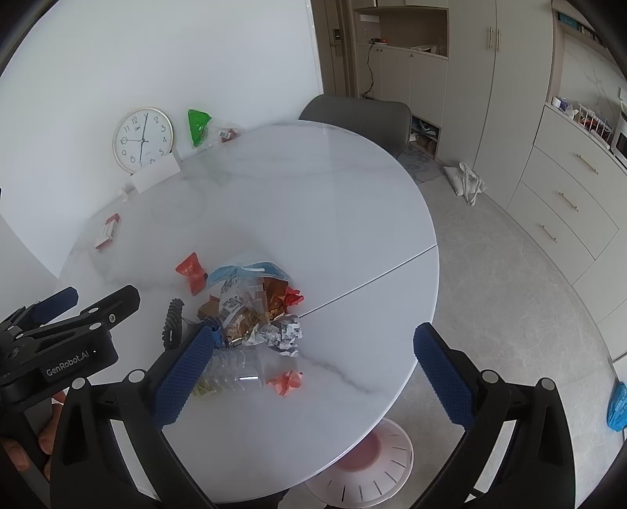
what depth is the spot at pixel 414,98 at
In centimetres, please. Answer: 164.4
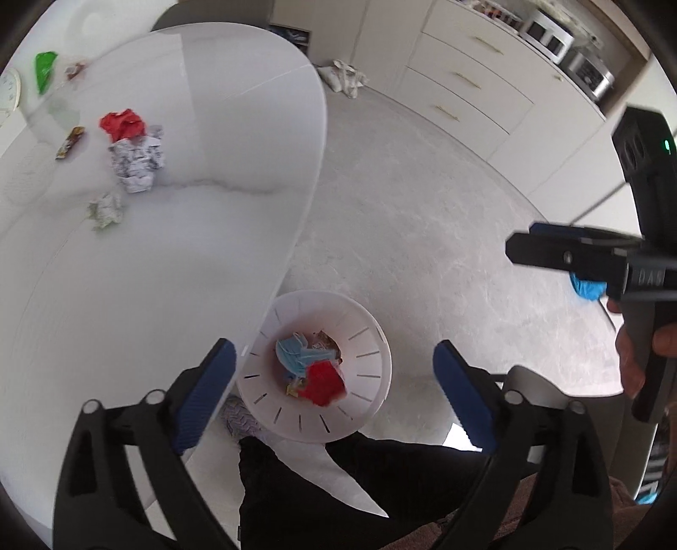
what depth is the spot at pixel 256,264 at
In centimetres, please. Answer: 19.6
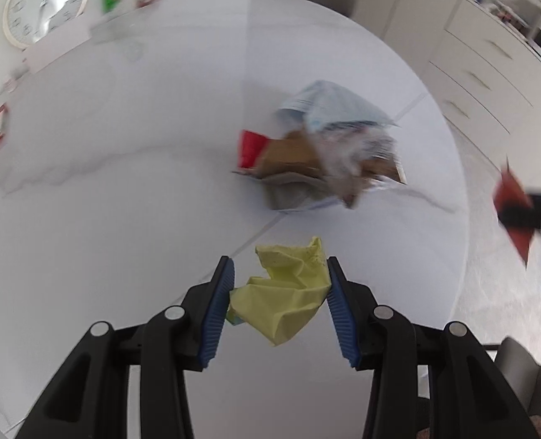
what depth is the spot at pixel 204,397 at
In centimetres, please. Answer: 19.0
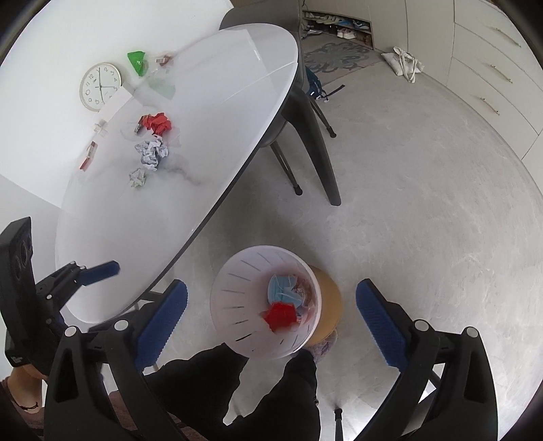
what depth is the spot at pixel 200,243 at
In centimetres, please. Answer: 118.5
